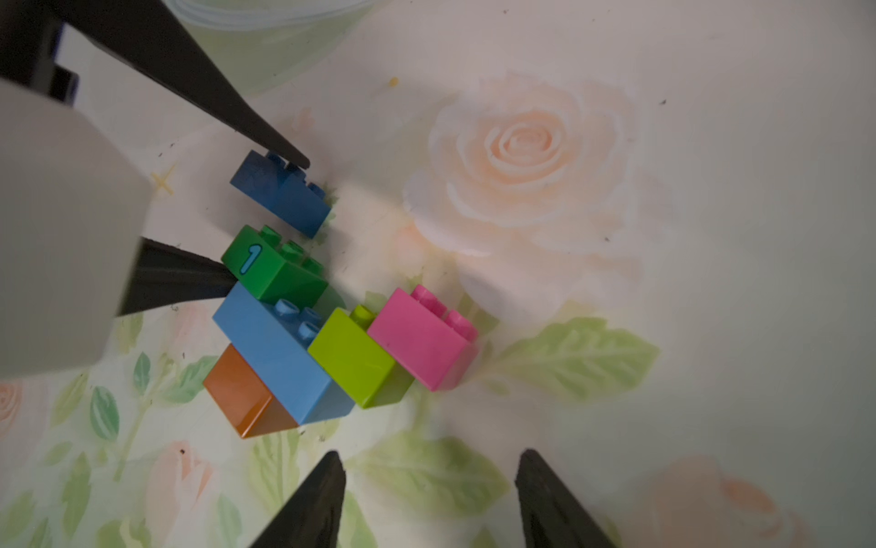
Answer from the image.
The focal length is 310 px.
Operator: If we keep only the pixel columns to the right of the green brick located at [272, 269]'s center, is the pink brick located at [430, 343]'s center kept?
Robot: yes
Operator: Reading the scene left to right like a line of text, which comes first, the green brick located at [272, 269] or the pink brick located at [430, 343]?
Robot: the green brick
